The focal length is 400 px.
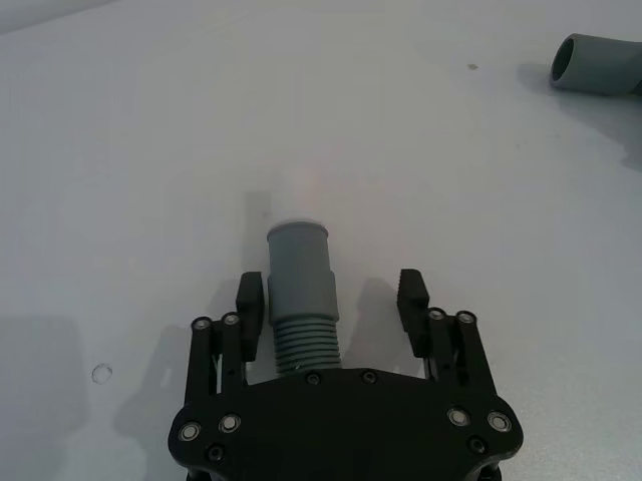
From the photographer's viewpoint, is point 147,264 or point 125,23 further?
point 125,23

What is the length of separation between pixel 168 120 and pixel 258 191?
0.074 meters

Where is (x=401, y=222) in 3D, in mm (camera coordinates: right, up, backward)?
(40, 9, -193)

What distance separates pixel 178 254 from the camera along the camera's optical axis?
18.9 cm

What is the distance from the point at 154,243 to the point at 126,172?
0.154 feet

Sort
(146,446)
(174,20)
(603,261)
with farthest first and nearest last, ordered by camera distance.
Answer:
(174,20)
(603,261)
(146,446)

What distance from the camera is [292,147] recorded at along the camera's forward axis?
0.698ft

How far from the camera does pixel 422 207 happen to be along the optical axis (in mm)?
198

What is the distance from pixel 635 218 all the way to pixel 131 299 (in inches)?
10.45

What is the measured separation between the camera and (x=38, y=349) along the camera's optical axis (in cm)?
16.1

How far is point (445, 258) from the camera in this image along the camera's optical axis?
0.187 metres

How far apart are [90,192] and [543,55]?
0.975 feet

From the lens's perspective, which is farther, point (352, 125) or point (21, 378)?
point (352, 125)

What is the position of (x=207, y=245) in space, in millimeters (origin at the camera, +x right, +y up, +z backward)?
(-55, -1, -193)

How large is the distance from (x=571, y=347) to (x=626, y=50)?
0.188m

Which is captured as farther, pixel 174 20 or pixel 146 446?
pixel 174 20

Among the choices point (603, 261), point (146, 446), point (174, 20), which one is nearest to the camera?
point (146, 446)

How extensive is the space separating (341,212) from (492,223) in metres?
0.077

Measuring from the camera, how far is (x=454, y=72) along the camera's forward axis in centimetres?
24.5

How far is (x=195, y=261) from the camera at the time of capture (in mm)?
189

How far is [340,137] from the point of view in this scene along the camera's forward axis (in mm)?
215

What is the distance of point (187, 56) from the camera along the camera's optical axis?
0.251 metres

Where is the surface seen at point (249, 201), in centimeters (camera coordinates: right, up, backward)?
(-3.7, 2.1, -20.4)
